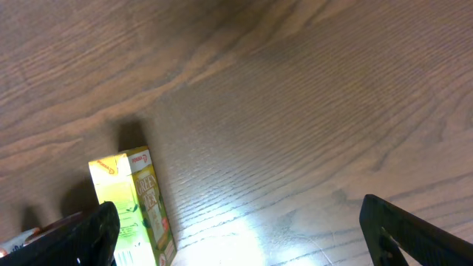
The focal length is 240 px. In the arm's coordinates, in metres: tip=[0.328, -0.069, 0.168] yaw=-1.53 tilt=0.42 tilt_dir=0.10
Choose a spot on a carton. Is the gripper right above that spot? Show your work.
Carton: at (122, 172)
Spot straight below the gripper: (238, 161)
Gap right in the image ~ -0.107 m
Gap up in the image ~ -0.005 m
Image right, in the arm's axes = (cos(yaw), sin(yaw)) = (cos(-1.53), sin(-1.53)) = (0.041, -0.999)
Image up, in the arm's axes = (-sin(yaw), cos(yaw)) = (0.999, 0.041)
Move = gap right * image right + gap up * image up = -0.107 * (0.041, -0.999) + (-0.005) * (0.999, 0.041) = (-0.009, 0.107) m
Goal = tip + move = (0.328, -0.069) + (-0.009, 0.107) = (0.319, 0.038) m
Length of the move = sqrt((-0.009)**2 + 0.107**2) = 0.107 m
Lined up (within 0.02 m)? 0.107 >= 0.02, so no
